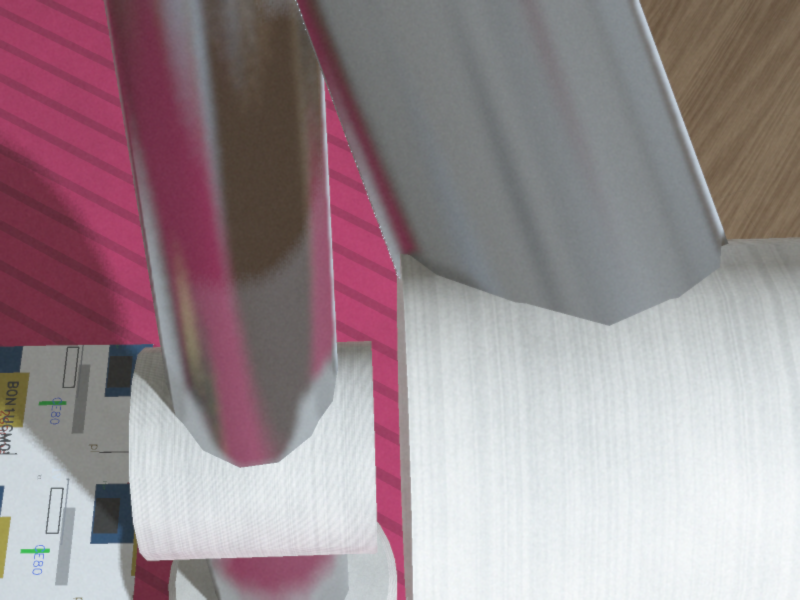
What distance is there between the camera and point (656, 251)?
0.908ft

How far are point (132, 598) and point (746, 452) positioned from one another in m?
0.552

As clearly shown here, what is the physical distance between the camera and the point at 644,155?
280 mm

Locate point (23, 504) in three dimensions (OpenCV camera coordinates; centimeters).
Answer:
(-20.4, 11.1, 78.9)

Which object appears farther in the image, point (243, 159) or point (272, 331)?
point (272, 331)

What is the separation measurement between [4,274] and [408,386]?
2.126ft

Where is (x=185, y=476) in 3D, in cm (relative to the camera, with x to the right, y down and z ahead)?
(-8.3, 6.8, 56.2)

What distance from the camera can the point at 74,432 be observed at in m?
0.812

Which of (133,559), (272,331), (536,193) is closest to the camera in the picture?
(536,193)

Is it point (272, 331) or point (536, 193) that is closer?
point (536, 193)

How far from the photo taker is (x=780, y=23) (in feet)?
7.303

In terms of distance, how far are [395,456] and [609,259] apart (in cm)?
54.1

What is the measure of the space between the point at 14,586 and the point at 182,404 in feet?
0.871

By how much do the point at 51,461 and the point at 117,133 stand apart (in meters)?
0.231

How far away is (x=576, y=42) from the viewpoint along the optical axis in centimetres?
27.6

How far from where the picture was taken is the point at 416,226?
0.286 meters

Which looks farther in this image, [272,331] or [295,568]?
[295,568]

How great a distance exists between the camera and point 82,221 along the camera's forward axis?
88.9 cm

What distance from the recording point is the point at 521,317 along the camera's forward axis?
274mm

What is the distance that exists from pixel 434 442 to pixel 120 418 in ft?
1.897

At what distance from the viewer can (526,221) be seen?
27.5 cm

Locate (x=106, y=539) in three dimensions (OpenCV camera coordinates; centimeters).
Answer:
(-15.7, 12.8, 77.9)

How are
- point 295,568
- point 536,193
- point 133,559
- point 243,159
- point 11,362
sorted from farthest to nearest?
point 11,362 > point 133,559 > point 295,568 > point 243,159 > point 536,193
